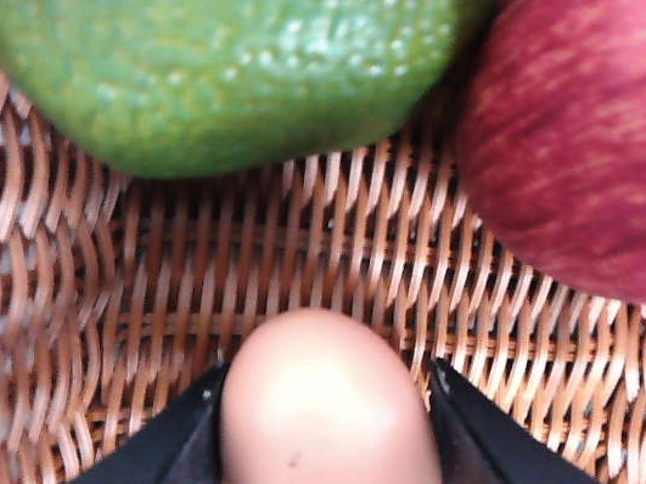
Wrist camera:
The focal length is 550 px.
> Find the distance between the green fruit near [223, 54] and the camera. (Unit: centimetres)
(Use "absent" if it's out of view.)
Approximately 7.6 cm.
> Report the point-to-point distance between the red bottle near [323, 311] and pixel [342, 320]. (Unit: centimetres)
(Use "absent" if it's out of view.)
absent
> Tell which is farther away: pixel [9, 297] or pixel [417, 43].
Farther: pixel [9, 297]
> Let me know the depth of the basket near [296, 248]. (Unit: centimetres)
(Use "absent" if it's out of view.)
Somewhere near 13.2 cm.
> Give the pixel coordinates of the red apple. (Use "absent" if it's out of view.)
[593, 125]
